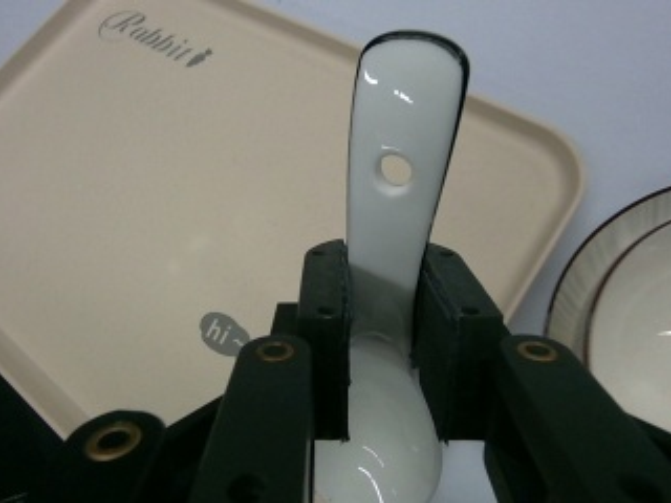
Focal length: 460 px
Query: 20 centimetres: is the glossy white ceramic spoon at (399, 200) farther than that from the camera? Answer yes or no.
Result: no
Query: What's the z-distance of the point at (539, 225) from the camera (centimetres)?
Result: 22.3 centimetres
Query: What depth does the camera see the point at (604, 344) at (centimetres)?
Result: 17.2 centimetres
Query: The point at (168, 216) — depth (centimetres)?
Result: 26.5 centimetres
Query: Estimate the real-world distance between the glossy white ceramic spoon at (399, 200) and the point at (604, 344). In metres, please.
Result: 0.130 metres
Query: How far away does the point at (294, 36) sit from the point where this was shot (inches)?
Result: 11.5 inches
